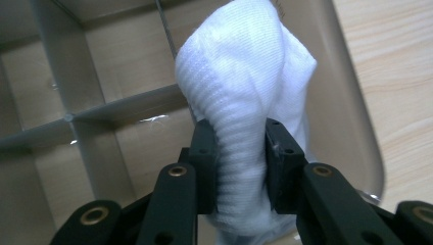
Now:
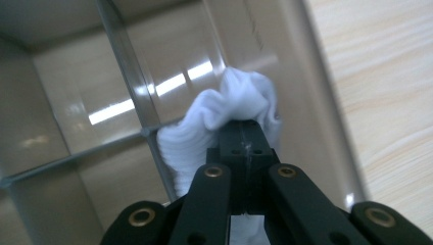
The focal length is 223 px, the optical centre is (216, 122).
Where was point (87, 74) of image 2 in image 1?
[128, 49]
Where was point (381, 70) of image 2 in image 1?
[392, 58]
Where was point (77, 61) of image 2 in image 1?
[120, 38]
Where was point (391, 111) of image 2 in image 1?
[403, 97]
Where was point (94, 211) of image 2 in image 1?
[125, 171]
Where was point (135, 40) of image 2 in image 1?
[171, 22]
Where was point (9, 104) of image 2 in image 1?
[70, 63]
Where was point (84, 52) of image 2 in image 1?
[127, 31]
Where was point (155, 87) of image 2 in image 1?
hidden
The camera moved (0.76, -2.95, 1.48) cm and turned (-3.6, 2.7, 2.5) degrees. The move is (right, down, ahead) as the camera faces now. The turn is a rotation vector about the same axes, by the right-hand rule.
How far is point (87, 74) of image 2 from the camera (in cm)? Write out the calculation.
In image 1: (128, 49)
Lens distortion: small
Without the rotation = (128, 49) rotated by (3.6, -2.7, -2.5) degrees = (110, 36)
Parallax in y = 36 - 74 = -38 px
Pixels from centre = 36 - 122 = -86 px
Depth = (focal length · move down - pixels from centre · move ahead) / parallax = (223 · (-2.95) - (-86) · 1.48) / (-38) = (-657.85 - (-127.28)) / (-38) = -530.57 / (-38) = 14.0 cm
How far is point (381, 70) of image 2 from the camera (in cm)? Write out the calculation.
In image 1: (392, 58)
Lens distortion: small
Without the rotation = (392, 58) rotated by (3.6, -2.7, -2.5) degrees = (376, 38)
Parallax in y = 38 - 70 = -32 px
Pixels from centre = 38 - 122 = -84 px
Depth = (focal length · move down - pixels from centre · move ahead) / parallax = (223 · (-2.95) - (-84) · 1.48) / (-32) = (-657.85 - (-124.32)) / (-32) = -533.53 / (-32) = 16.7 cm
